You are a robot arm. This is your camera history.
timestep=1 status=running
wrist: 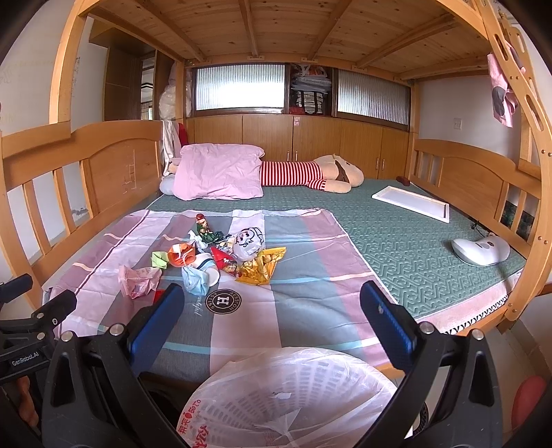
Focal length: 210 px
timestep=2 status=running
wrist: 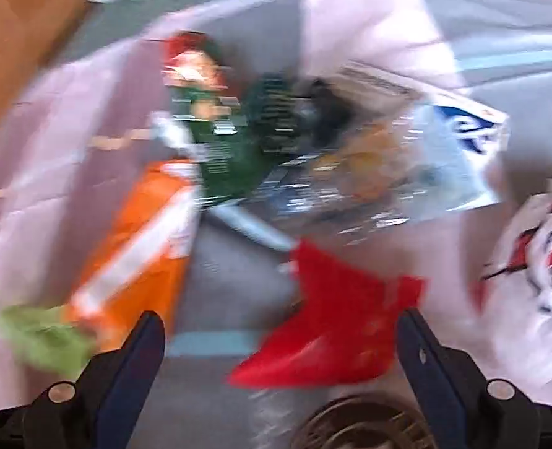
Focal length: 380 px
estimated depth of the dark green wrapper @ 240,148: 0.243 metres
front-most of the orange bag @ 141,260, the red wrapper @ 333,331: the red wrapper
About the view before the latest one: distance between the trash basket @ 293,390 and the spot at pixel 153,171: 1.249 metres
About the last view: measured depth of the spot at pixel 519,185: 0.197 metres
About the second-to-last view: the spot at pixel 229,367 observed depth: 0.240 metres
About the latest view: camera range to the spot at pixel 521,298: 0.130 metres
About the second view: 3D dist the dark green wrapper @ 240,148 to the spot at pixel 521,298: 0.185 metres
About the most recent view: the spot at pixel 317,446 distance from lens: 0.172 metres
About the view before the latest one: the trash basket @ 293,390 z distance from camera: 0.280 metres
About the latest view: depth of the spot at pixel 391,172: 0.209 metres
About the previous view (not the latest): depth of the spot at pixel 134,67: 1.861 metres
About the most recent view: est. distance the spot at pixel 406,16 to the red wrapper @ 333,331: 0.299 metres
